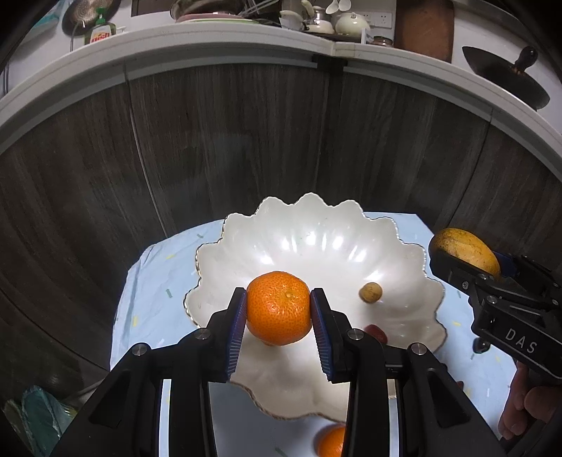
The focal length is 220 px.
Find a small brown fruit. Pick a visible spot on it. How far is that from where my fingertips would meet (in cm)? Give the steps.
Where the fingertips would meet: pixel (278, 295), depth ≈ 13.1 cm
Small brown fruit: pixel (371, 292), depth ≈ 24.3 cm
Ahead = object depth - fingertip depth = 24.3 - 13.1 = 11.2 cm
Right of the fingertips ≈ 11.5 cm
Down from the fingertips ≈ 3.1 cm
Total distance = √(ahead² + right² + down²) = √(11.2² + 11.5² + 3.1²) = 16.3 cm
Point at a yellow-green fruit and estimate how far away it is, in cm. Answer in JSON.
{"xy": [459, 243], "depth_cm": 11.4}
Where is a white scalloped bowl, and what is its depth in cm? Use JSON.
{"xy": [338, 249], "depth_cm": 30.8}
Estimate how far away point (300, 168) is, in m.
0.546
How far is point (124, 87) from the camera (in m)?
0.182
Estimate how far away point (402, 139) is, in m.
0.370
